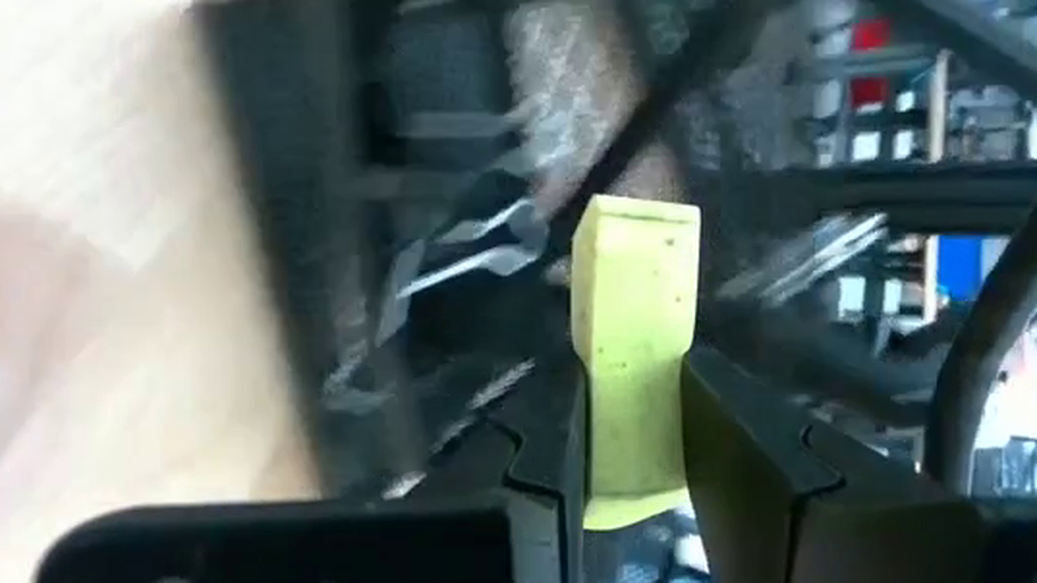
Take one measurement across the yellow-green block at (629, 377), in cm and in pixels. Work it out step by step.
Real size ≈ 4.8 cm
Opposite edges: (624, 525), (637, 201)
Size in pixels = √((637 - 624)² + (525 - 201)²) = 324 px
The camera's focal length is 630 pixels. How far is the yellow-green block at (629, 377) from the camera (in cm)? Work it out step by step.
Distance = focal length × real size / size in pixels = 630 × 4.8 / 324 = 9.3 cm
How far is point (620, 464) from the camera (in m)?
0.09
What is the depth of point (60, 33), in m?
0.10
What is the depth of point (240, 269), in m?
0.13
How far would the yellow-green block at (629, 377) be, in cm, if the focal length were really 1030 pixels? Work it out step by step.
Distance = focal length × real size / size in pixels = 1030 × 4.8 / 324 = 15.3 cm
